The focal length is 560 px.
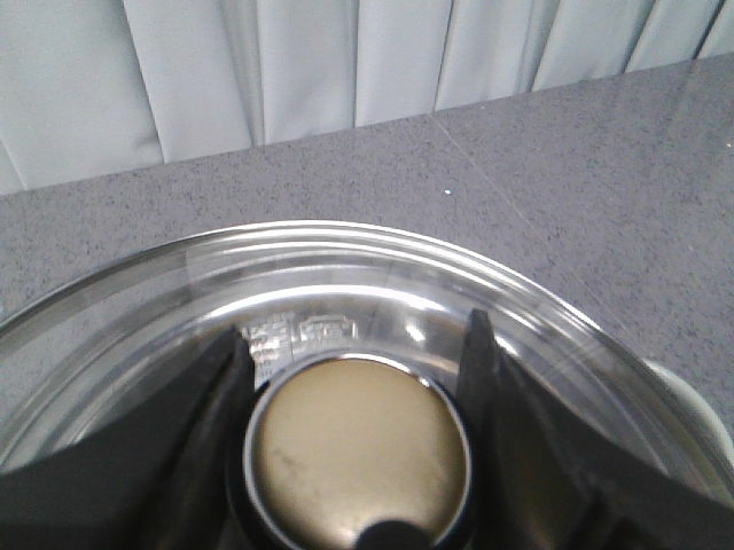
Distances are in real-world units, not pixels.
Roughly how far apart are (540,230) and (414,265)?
302 mm

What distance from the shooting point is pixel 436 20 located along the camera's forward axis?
53.2cm

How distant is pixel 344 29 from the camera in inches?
20.08

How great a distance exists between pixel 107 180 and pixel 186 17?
16.1cm

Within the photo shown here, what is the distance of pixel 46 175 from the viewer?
1.582 ft

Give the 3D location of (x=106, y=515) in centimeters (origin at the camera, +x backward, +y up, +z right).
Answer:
(-6.4, -3.0, -2.9)

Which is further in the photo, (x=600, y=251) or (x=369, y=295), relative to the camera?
(x=600, y=251)

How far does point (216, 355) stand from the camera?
0.107 m

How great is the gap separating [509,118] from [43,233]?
0.456 m

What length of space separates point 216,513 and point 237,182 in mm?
425

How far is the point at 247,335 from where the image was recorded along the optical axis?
0.626ft

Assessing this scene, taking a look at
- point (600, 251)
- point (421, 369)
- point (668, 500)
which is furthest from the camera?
point (600, 251)

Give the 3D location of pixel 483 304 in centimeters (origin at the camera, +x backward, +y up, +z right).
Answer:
(-19.9, -1.9, 4.1)

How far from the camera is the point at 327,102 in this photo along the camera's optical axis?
1.811 ft

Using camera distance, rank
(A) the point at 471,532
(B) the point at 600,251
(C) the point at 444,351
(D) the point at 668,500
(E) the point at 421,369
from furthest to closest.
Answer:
1. (B) the point at 600,251
2. (C) the point at 444,351
3. (E) the point at 421,369
4. (A) the point at 471,532
5. (D) the point at 668,500

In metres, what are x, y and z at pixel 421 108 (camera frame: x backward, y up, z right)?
(-0.599, 0.151, 0.057)

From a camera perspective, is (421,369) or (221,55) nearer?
(421,369)

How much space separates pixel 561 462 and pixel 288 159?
0.477 meters

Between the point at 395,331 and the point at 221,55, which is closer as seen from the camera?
the point at 395,331

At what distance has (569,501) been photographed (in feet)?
0.253

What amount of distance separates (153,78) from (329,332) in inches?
13.55

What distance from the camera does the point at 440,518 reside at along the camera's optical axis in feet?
0.309

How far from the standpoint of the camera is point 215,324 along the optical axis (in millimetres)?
188
